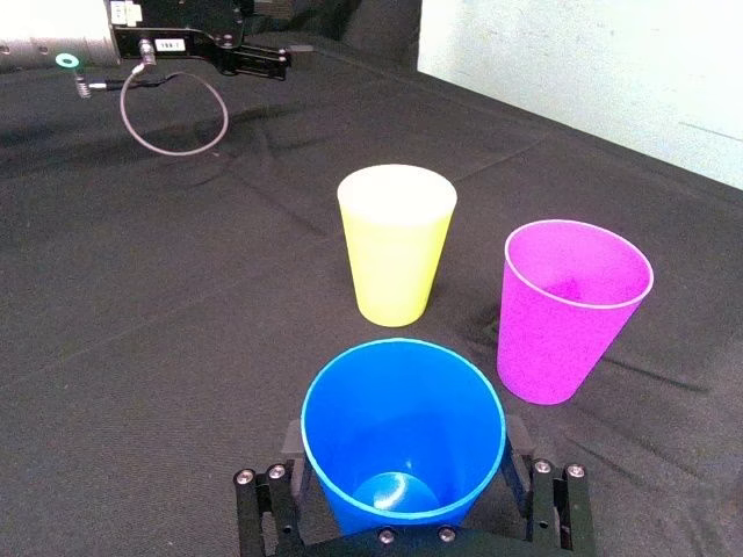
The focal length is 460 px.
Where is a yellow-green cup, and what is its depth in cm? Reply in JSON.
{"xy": [395, 244], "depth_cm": 23.2}
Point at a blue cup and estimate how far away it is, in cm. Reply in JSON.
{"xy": [401, 431], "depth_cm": 18.8}
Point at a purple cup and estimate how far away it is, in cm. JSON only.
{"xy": [569, 306], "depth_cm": 18.5}
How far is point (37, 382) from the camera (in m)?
0.250
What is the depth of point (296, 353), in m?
0.269
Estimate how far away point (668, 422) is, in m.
0.238
